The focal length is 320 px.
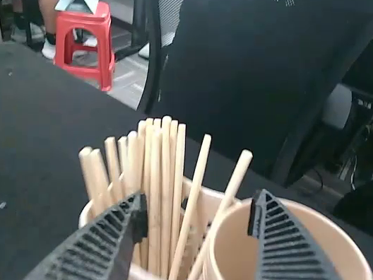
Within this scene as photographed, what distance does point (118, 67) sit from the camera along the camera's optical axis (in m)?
1.604

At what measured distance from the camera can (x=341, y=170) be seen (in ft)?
4.499

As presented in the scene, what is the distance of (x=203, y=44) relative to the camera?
626 millimetres

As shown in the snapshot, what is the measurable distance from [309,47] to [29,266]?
513 mm

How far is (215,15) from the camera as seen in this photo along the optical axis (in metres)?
0.587

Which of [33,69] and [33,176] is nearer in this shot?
[33,176]

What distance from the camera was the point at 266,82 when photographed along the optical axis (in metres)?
0.614

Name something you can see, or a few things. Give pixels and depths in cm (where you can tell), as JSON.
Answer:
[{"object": "red stool", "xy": [86, 31]}, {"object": "dark chair", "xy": [266, 56], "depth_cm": 58.8}]

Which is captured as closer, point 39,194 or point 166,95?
point 39,194

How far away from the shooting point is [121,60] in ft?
5.445

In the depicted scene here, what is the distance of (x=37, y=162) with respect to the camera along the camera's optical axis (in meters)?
0.370

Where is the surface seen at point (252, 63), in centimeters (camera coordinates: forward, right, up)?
(60.6, 12.2, 14.2)

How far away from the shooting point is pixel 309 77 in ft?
1.904

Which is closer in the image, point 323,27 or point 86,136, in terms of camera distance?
point 86,136

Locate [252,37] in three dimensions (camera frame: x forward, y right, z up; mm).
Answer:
(578, 117, 182)

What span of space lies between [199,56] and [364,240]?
1.399 feet

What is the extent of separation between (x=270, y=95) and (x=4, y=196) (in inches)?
19.00

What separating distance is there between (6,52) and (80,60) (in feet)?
3.383
